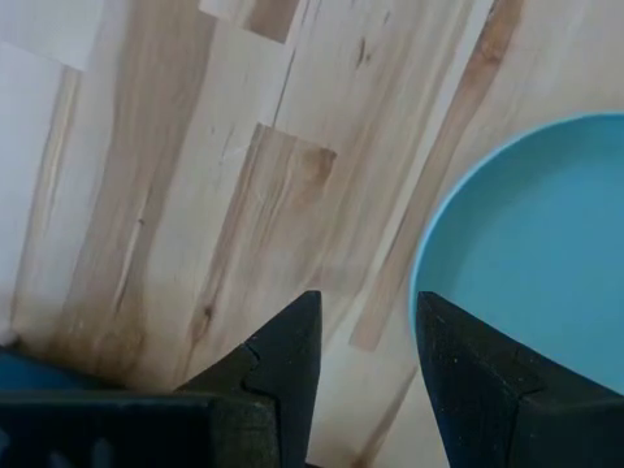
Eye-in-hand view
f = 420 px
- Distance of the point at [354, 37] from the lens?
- 206 mm, roughly.
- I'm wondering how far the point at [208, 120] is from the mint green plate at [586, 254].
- The distance is about 214 mm.
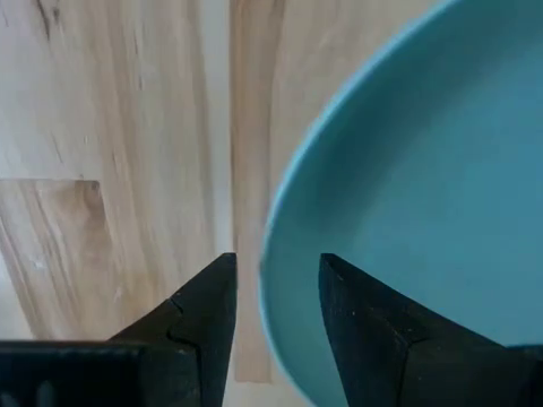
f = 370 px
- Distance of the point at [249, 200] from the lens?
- 124 mm, roughly.
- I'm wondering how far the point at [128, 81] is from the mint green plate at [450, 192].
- The distance is about 107 mm.
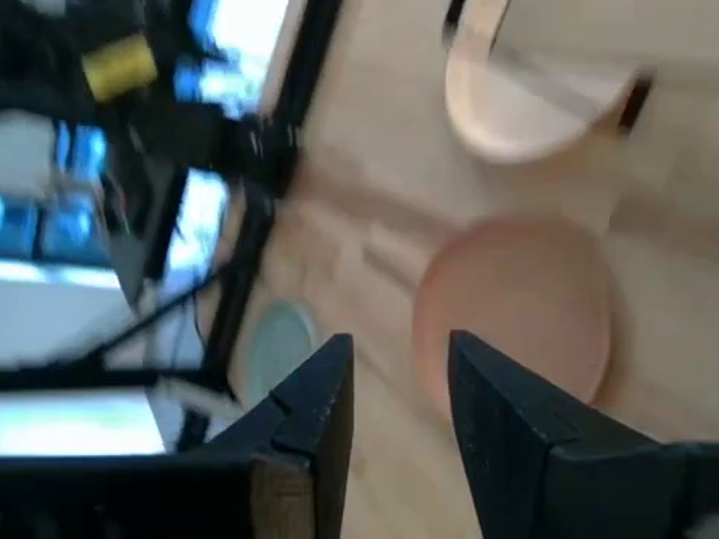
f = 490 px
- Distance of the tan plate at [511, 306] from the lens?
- 412 mm, roughly.
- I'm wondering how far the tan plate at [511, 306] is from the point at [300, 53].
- The distance is about 500 mm.
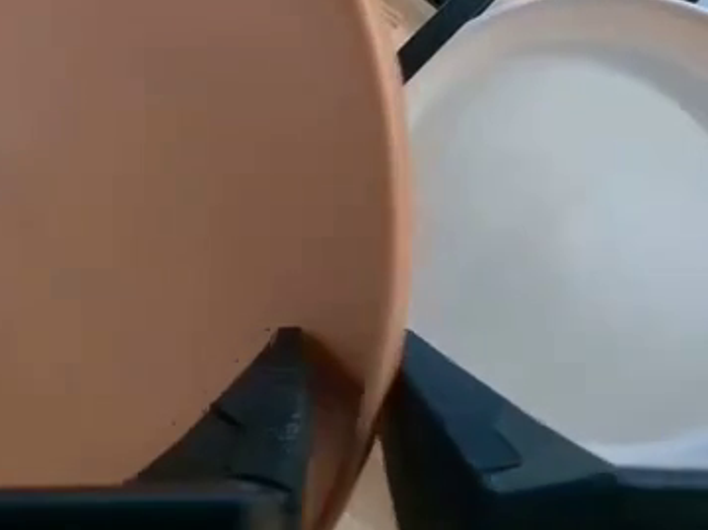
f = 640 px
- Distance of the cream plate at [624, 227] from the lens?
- 265 mm, roughly.
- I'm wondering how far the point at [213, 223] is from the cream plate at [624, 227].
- The distance is about 197 mm.
